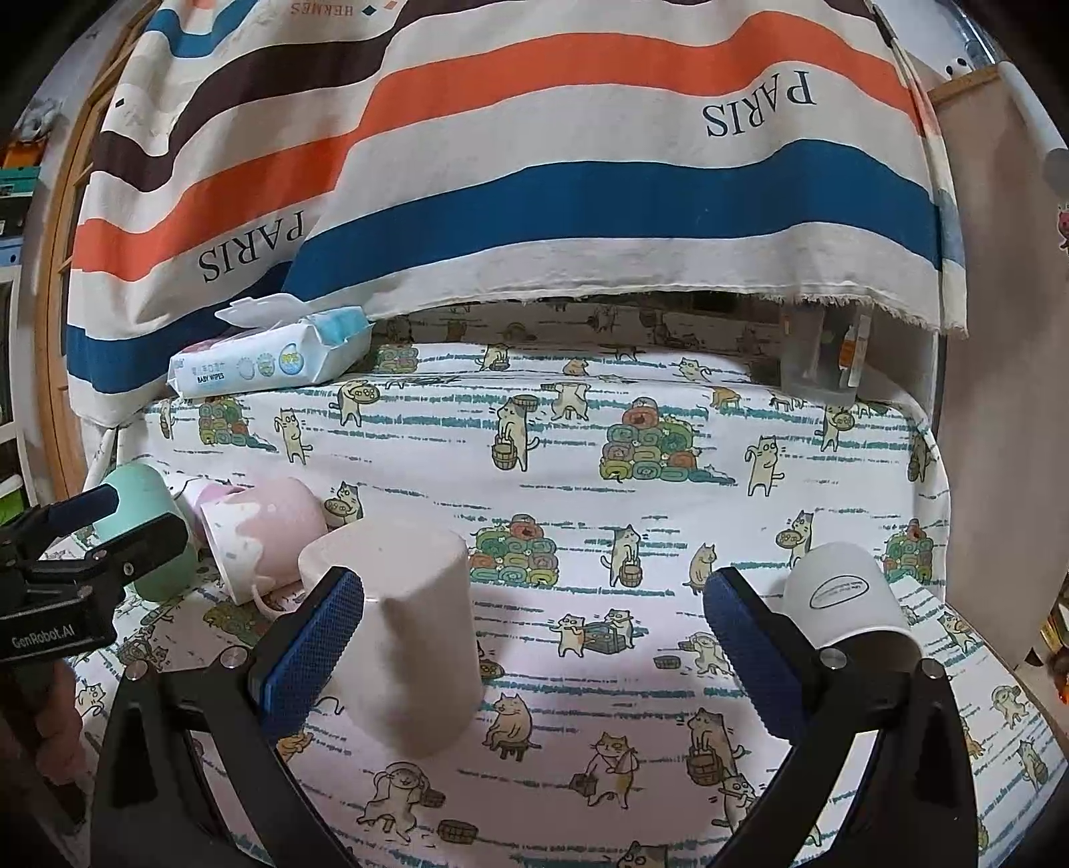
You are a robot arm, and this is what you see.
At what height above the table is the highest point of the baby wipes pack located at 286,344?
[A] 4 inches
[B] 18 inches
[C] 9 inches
[C]
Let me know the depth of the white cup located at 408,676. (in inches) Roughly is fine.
6 inches.
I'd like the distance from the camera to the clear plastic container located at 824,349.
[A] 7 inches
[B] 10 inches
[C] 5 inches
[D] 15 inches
[B]
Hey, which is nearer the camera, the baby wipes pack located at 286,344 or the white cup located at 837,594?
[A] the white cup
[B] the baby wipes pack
[A]
